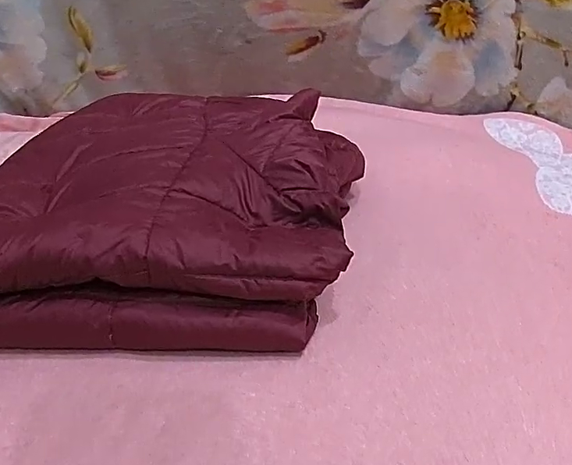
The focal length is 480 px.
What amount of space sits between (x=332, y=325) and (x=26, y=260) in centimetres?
15.8

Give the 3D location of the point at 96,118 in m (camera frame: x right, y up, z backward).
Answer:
(-0.152, 0.101, -0.372)

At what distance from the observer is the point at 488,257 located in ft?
1.037

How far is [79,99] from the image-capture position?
0.642 meters

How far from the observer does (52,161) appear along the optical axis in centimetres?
30.9

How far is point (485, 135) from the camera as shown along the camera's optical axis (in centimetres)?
59.2

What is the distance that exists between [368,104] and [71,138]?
413 mm

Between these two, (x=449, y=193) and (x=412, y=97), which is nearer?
(x=449, y=193)

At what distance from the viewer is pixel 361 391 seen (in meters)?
0.198

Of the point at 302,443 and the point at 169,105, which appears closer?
the point at 302,443

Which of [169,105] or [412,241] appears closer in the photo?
[412,241]

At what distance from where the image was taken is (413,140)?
1.686 feet

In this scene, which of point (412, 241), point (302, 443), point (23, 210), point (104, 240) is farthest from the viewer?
point (412, 241)

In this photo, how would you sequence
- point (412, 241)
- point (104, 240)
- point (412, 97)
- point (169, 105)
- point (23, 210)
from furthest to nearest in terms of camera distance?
1. point (412, 97)
2. point (169, 105)
3. point (412, 241)
4. point (23, 210)
5. point (104, 240)

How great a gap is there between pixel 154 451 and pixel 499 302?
207mm

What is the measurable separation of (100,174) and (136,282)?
0.310 ft

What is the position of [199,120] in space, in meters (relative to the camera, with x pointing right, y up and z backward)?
(-0.061, 0.083, -0.343)

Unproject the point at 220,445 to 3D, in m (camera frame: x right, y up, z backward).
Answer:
(-0.025, -0.081, -0.170)

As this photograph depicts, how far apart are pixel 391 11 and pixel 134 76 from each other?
1.128 ft

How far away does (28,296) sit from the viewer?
22.9 cm

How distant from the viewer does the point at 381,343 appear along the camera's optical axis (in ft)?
0.747

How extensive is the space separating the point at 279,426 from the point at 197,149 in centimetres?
17.8

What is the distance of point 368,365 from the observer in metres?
0.213
